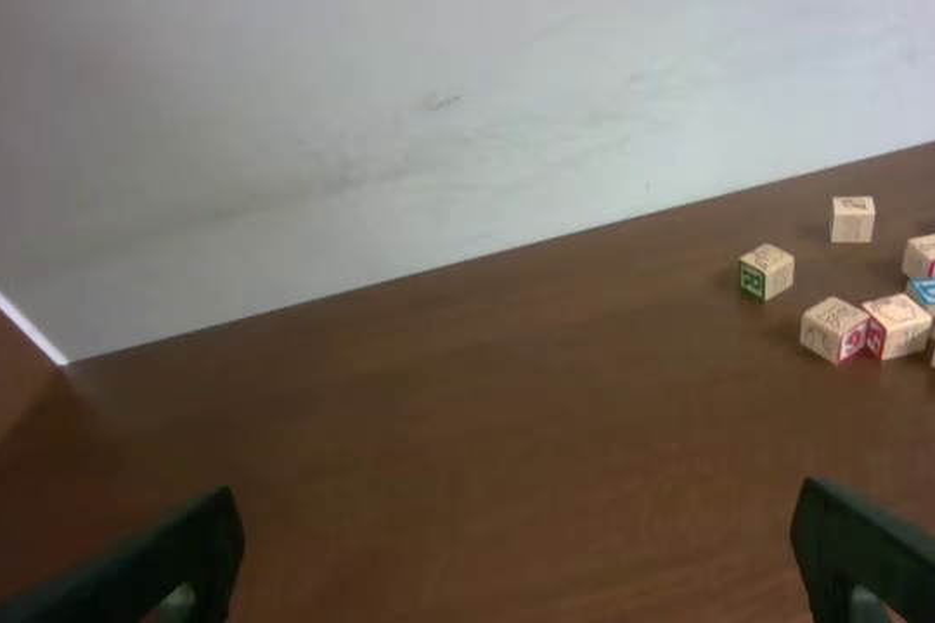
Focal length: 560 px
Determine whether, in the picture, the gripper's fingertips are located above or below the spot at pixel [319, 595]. Above.
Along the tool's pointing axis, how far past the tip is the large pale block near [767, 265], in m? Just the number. 0.343
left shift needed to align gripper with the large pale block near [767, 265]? No.
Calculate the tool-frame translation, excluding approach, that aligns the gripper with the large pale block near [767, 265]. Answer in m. right by 0.195 / down by 0.089
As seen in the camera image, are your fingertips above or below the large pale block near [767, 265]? Below.
